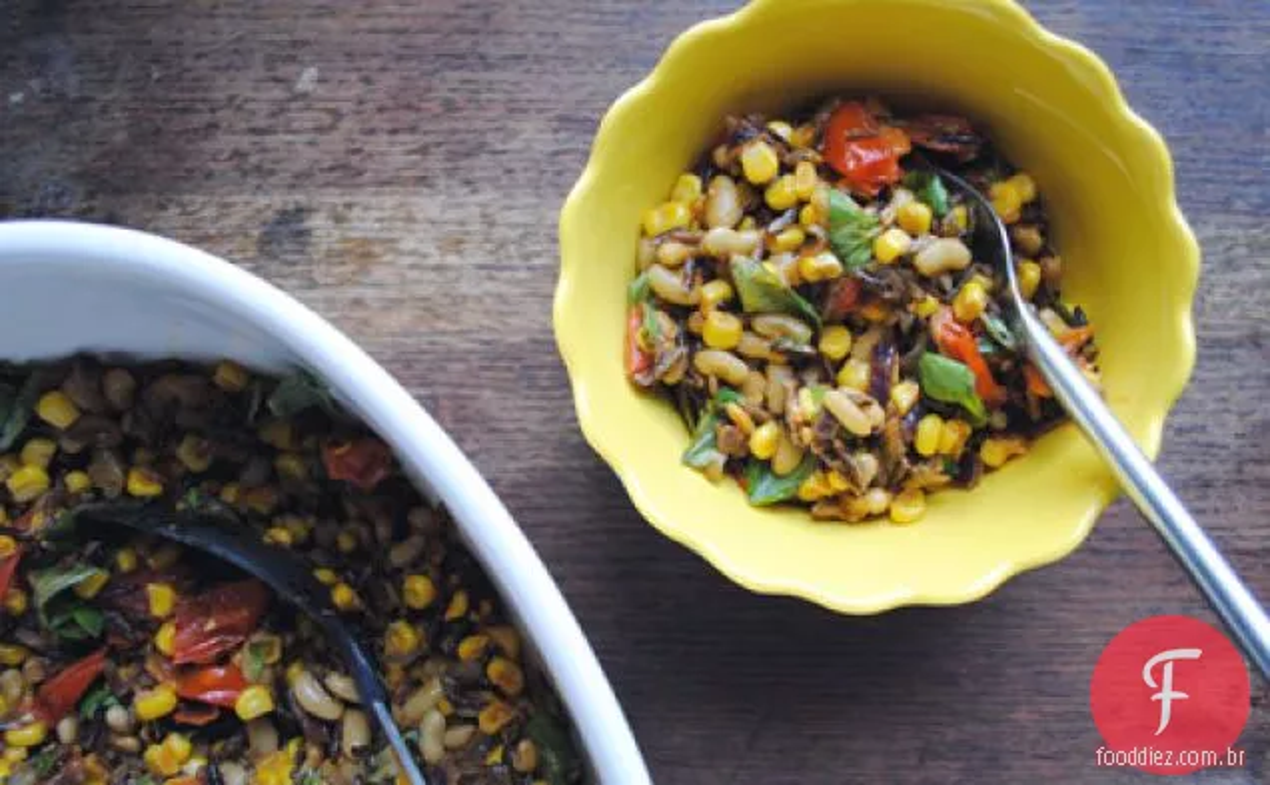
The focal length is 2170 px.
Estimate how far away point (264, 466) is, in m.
0.516
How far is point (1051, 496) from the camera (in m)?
0.493
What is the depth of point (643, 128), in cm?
49.4
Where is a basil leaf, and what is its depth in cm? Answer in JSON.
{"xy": [767, 292], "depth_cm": 49.9}
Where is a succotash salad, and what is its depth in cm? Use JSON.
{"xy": [845, 312], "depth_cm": 50.1}
